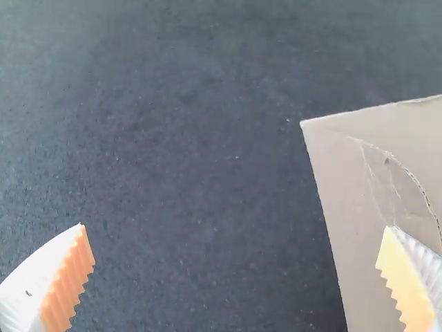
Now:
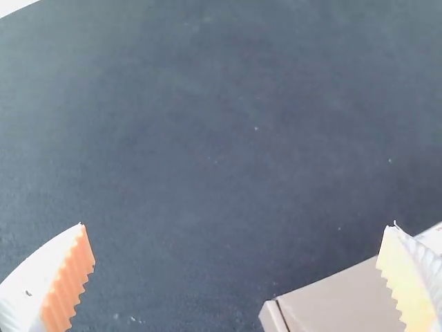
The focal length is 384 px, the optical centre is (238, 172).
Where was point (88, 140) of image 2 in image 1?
[76, 127]
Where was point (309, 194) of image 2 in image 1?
hidden
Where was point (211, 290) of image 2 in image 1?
[235, 321]
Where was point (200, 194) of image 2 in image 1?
[219, 198]
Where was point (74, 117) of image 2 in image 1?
[60, 98]
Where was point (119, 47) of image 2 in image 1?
[117, 16]
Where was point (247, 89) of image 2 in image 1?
[271, 70]
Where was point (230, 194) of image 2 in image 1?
[255, 200]
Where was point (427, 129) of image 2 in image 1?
out of view
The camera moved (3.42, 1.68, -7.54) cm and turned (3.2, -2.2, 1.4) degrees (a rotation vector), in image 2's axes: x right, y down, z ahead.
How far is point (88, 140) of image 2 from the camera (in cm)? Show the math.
Same point in image 1: (76, 127)
Lens distortion: too large to triangulate
Estimated depth ≈ 41.0 cm
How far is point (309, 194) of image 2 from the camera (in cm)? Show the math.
Same point in image 1: hidden, so can't triangulate
Estimated depth ≈ 37.9 cm
